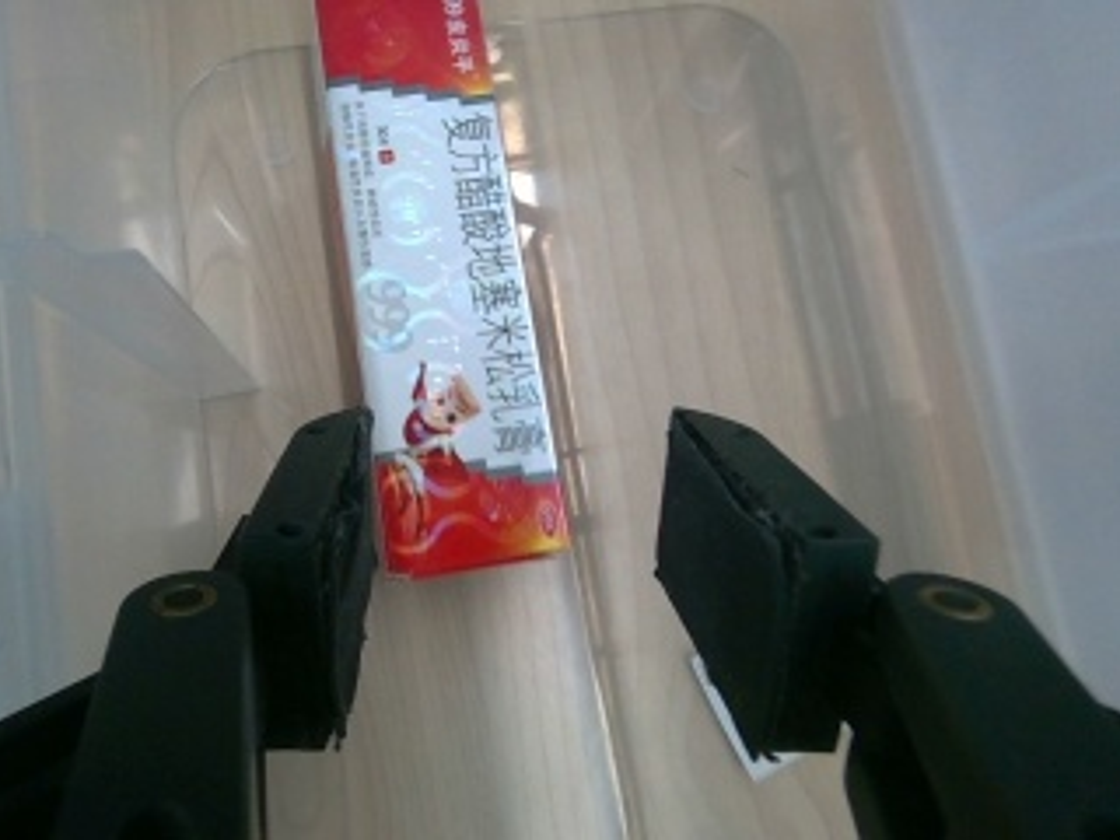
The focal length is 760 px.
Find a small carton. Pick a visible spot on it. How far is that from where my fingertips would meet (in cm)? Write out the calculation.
Where the fingertips would meet: pixel (513, 463), depth ≈ 11.2 cm
Small carton: pixel (474, 516), depth ≈ 16.4 cm
Forward = object depth - fingertip depth = 16.4 - 11.2 = 5.2 cm
Right of the fingertips ≈ -0.4 cm
Down from the fingertips ≈ 1.4 cm
Straight-line distance = sqrt(forward^2 + right^2 + down^2) = sqrt(5.2^2 + (-0.4)^2 + 1.4^2) = 5.4 cm
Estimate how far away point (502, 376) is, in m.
0.168
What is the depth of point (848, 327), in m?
0.205
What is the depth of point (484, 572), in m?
0.189
